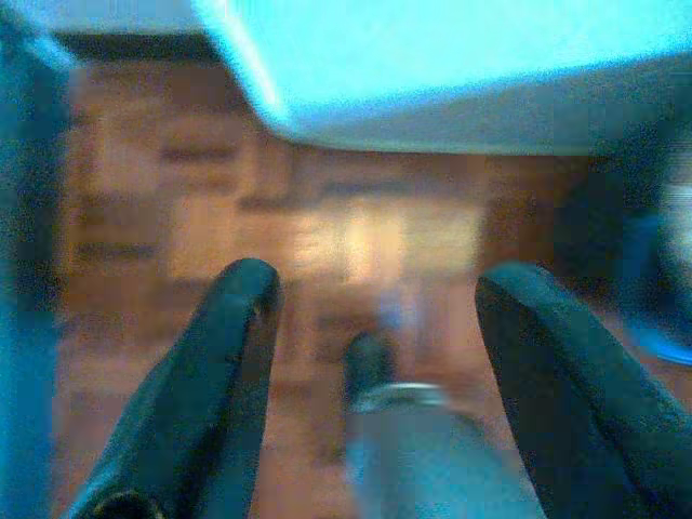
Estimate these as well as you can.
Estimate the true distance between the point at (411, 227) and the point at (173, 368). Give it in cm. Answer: 60
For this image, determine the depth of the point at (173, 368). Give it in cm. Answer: 6
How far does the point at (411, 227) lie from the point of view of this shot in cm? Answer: 65
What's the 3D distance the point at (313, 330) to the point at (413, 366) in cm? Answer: 16
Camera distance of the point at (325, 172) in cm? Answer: 65
